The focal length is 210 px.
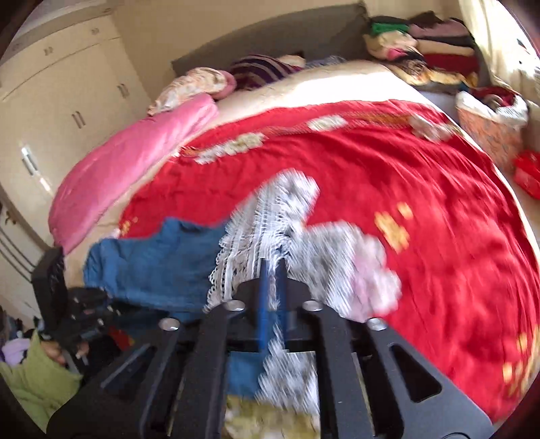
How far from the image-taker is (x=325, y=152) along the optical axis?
0.38 meters

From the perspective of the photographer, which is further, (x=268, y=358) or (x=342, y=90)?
(x=342, y=90)

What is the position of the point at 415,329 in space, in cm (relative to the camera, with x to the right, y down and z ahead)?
(13.8, 10.8, 13.9)

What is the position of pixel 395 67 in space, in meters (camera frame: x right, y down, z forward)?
(0.856, -1.005, 0.953)

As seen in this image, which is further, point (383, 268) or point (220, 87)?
point (220, 87)

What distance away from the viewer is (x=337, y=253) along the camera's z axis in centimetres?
21.2

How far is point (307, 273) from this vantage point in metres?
0.22

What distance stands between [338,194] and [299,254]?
11.8cm

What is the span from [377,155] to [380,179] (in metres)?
0.06

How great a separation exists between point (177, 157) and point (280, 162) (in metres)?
0.45

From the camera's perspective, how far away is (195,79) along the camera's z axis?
1.11 meters

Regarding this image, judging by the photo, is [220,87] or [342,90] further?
[220,87]

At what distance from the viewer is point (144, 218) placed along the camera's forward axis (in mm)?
444

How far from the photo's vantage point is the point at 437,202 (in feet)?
0.71

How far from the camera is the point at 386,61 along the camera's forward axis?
1037 millimetres

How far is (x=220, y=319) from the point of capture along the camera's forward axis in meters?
0.07

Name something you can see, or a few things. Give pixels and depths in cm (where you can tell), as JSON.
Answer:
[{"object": "white lace hem", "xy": [270, 216]}, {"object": "red bedspread", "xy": [421, 188], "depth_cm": 23.1}]

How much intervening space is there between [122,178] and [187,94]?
0.72m
